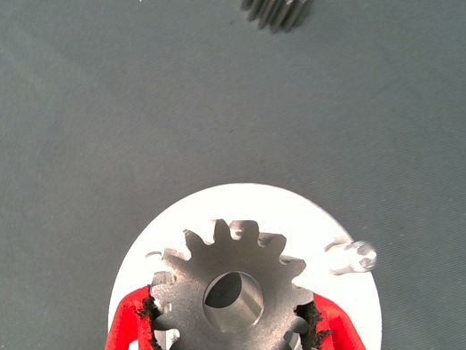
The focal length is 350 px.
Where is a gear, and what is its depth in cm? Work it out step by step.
Pixel: (248, 332)
Edges: (161, 307), (311, 292)
Apparent size = sqrt((311 - 161)**2 + (307 - 292)**2) = 151 px
Actual size ~ 3.8 cm
Distance from the camera = focal length * actual size / apparent size = 350 * 3.8 / 151 = 8.8 cm
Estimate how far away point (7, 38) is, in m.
0.184
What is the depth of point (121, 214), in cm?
17.4
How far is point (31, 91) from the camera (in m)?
0.179
